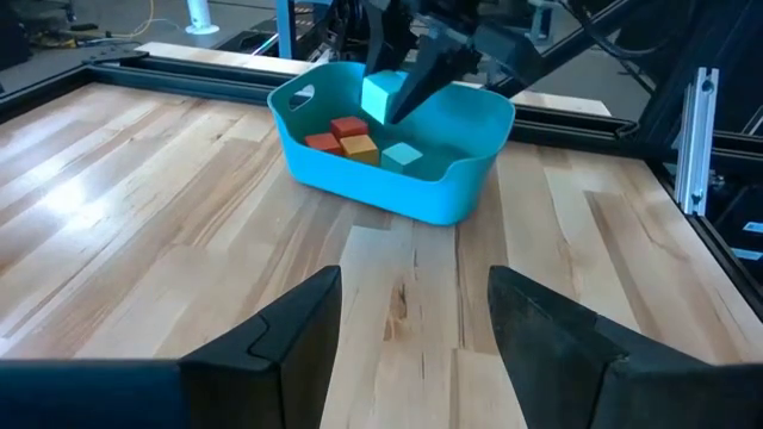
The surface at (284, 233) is 0 inches above the table.
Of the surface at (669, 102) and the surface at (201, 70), the surface at (669, 102) is higher.
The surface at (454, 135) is 1 inch above the table.
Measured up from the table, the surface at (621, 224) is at 0 inches.
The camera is 9 inches above the table.
